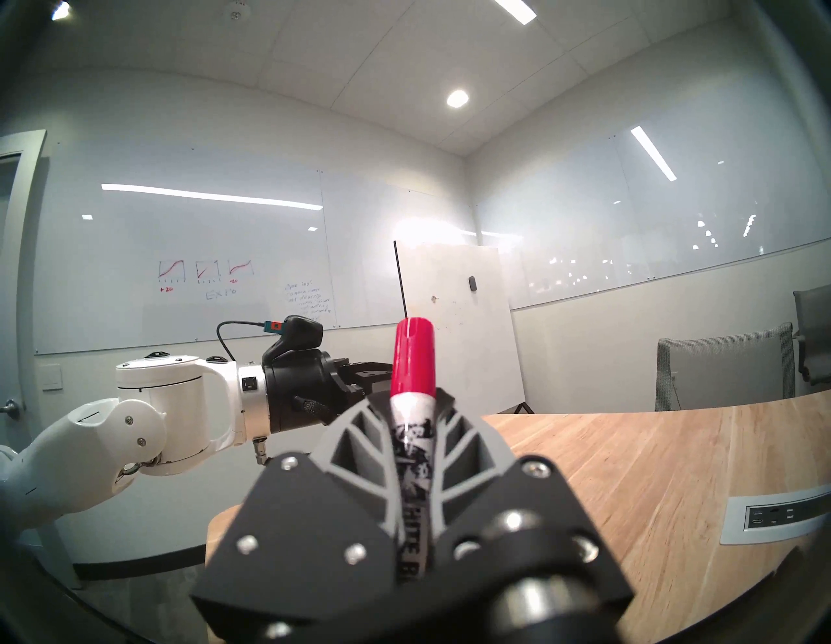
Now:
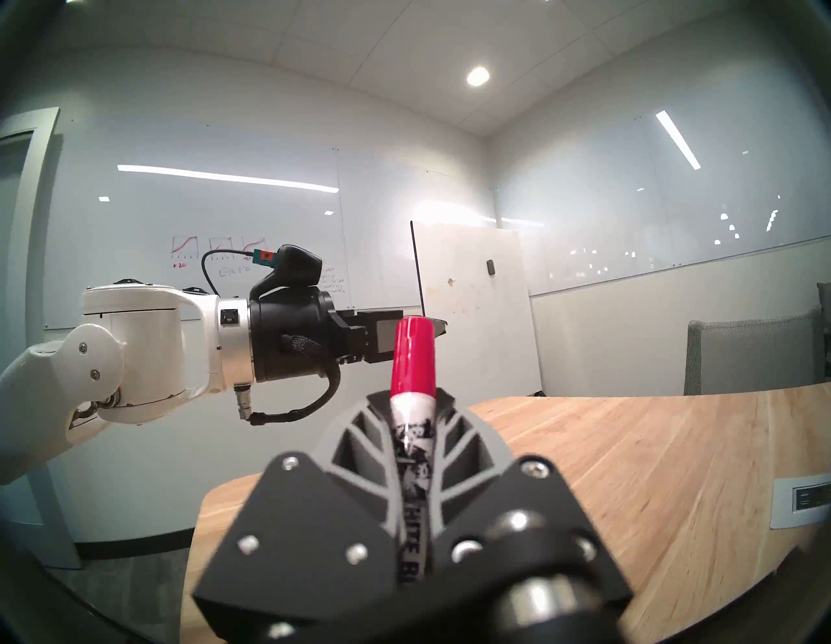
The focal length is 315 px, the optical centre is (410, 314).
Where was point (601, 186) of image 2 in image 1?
[577, 203]
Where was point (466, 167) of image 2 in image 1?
[447, 185]
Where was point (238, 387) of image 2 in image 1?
[256, 439]
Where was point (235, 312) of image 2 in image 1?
[254, 379]
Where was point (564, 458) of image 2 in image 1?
hidden
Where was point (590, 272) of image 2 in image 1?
[569, 280]
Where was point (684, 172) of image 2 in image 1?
[660, 184]
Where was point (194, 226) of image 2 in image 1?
[181, 249]
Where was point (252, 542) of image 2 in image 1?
on the gripper
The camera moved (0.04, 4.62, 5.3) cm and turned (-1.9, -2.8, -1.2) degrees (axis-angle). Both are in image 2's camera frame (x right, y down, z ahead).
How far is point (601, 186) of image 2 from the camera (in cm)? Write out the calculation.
Match in image 1: (577, 203)
Lens distortion: too large to triangulate
Depth ≈ 238.4 cm
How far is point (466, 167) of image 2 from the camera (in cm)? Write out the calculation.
Match in image 1: (447, 185)
Lens distortion: small
Corrected for the turn = (447, 185) rotated by (1.9, 2.8, 1.2) degrees = (466, 173)
Shift in y = 173 - 167 = 6 px, too small to triangulate
Depth ≈ 305.4 cm
